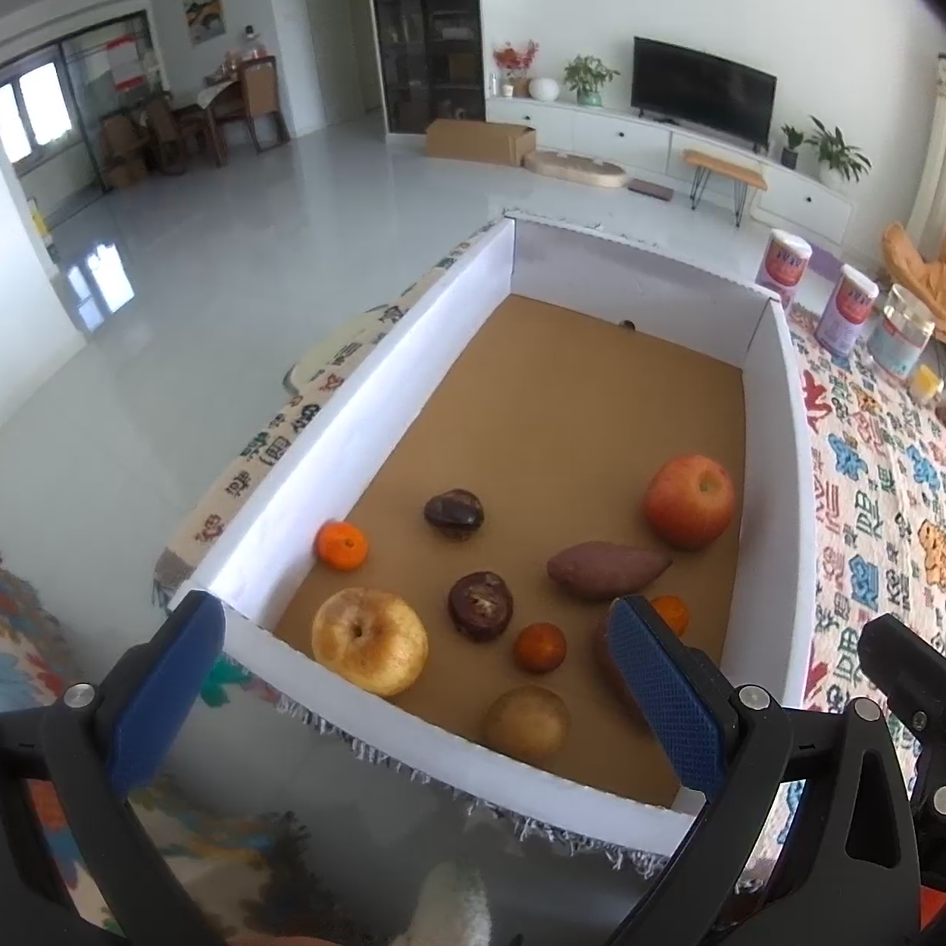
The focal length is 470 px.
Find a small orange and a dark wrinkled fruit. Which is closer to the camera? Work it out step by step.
Small orange: pixel (342, 544), depth ≈ 31.2 cm
Dark wrinkled fruit: pixel (479, 604), depth ≈ 27.9 cm
Depths: 27.9 < 31.2
Closer: dark wrinkled fruit
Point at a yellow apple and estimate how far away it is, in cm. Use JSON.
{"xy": [369, 641], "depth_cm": 24.3}
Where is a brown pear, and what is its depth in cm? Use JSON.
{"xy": [526, 722], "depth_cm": 21.9}
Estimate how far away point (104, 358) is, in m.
1.525
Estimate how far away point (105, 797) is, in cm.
4.0
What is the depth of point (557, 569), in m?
0.287
